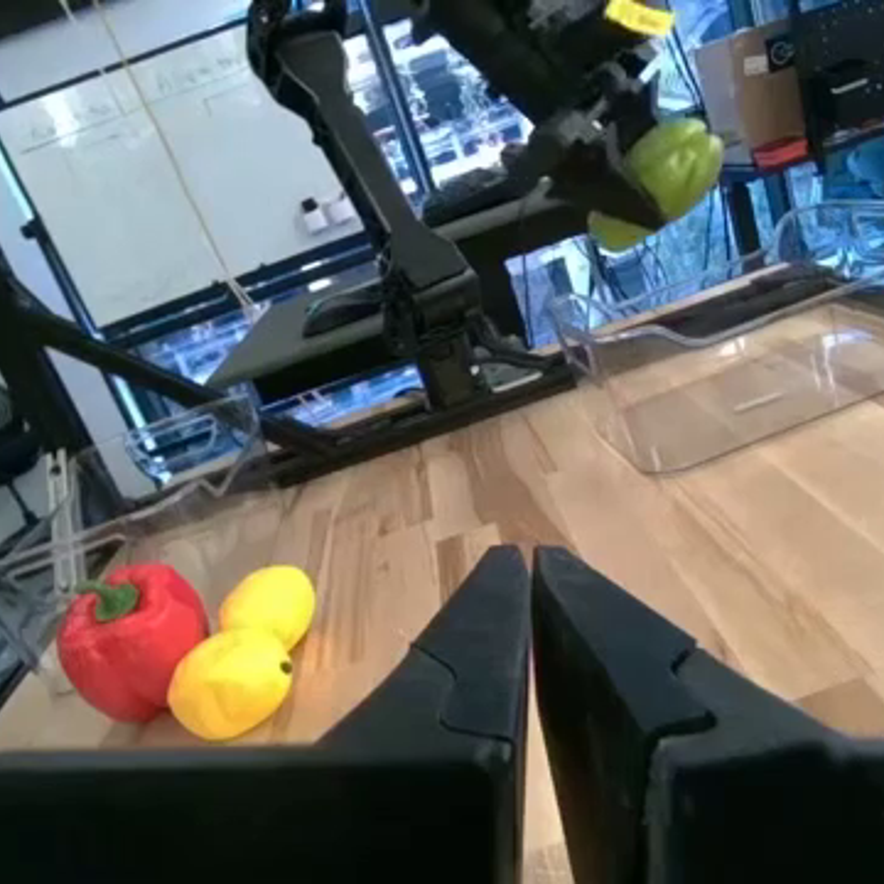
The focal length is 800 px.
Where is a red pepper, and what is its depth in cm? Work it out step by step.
Location: (136, 624)
Edge pixels: (91, 703), (169, 566)
Apparent span = √((169 − 91)² + (703 − 566)²) = 158 px
Actual span ≈ 8.4 cm
Distance from the camera = focal length × actual span / apparent span = 800 × 8.4 / 158 = 42.5 cm
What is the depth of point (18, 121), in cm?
305.2
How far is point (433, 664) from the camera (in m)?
0.07
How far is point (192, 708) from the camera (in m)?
0.41
